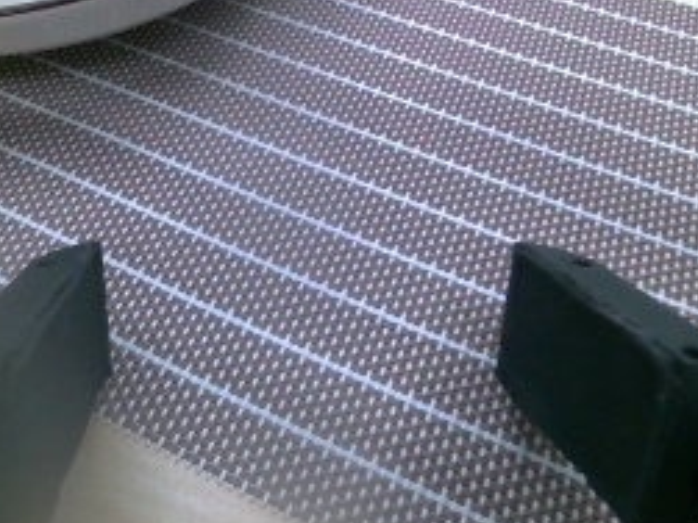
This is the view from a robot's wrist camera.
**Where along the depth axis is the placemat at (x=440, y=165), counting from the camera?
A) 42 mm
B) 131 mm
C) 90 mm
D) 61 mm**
B

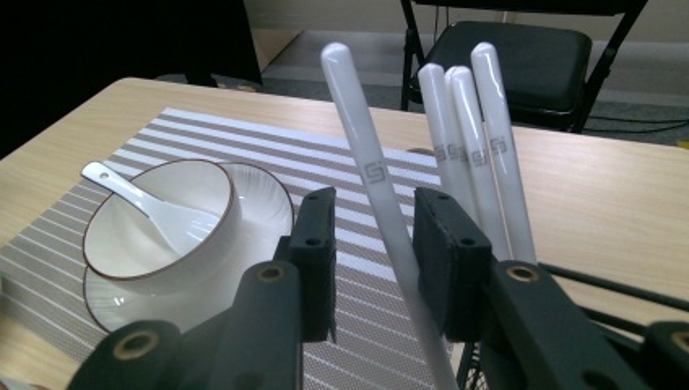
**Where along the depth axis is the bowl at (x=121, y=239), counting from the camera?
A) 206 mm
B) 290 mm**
B

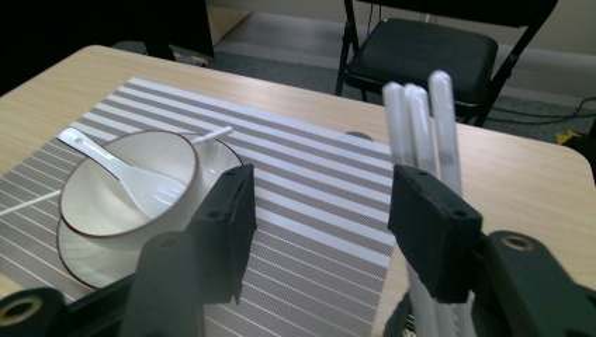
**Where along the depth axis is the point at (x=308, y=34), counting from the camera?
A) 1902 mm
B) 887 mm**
A

